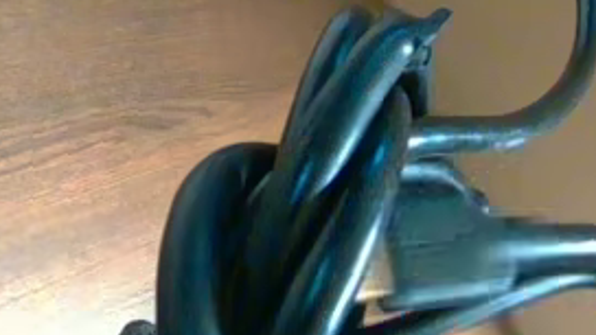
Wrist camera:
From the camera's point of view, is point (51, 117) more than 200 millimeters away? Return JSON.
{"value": true}
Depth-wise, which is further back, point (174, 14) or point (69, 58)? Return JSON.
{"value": "point (174, 14)"}
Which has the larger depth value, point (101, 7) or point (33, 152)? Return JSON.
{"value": "point (101, 7)"}
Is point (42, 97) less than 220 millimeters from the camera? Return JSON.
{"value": false}
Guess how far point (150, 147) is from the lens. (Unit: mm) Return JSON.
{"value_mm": 508}
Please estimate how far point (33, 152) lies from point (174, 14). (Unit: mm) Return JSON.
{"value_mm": 191}
